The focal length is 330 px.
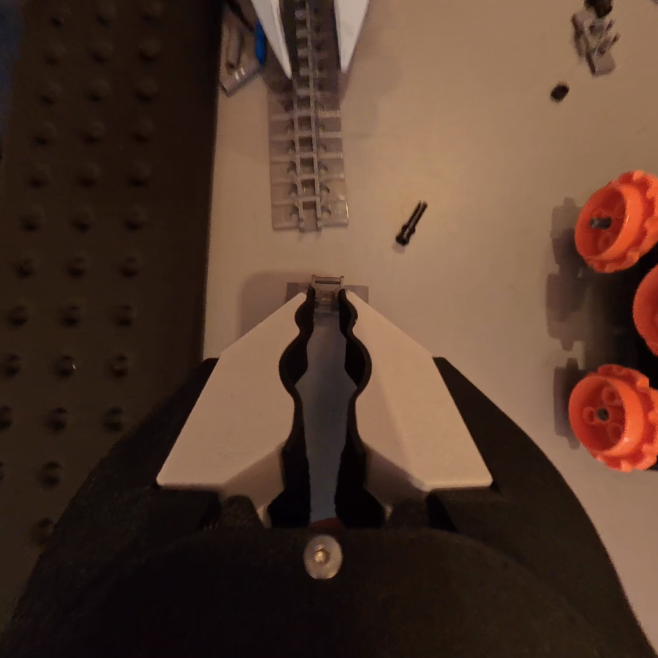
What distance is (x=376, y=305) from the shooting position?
0.165 metres

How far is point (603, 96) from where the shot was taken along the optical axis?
180 mm

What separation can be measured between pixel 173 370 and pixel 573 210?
20.9 cm

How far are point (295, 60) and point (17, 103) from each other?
0.136 meters

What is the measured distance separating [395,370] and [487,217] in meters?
0.123

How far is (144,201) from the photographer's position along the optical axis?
0.497 ft

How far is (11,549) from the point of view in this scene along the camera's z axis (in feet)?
0.425

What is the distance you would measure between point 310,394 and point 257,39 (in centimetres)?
19.1

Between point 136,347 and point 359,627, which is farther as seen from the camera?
point 136,347

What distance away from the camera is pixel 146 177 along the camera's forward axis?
0.153m

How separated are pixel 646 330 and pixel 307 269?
0.442 ft

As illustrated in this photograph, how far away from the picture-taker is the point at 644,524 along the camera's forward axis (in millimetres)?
148

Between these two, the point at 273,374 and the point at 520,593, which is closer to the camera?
the point at 520,593

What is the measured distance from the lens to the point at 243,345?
0.324ft

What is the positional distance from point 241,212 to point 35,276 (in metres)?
0.095

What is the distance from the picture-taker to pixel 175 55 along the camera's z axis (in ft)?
0.533

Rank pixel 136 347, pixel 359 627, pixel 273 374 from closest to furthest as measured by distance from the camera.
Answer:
pixel 359 627 < pixel 273 374 < pixel 136 347

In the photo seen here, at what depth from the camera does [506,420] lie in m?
0.077

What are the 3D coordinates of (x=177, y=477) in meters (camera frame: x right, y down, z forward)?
(-0.029, 0.028, 0.064)

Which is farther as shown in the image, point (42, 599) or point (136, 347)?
point (136, 347)

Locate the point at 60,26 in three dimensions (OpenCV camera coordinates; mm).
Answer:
(-135, -151, 165)

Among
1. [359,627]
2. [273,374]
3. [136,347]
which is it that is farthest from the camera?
[136,347]

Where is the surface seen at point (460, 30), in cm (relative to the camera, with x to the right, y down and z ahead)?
(7.3, -16.7, 18.6)
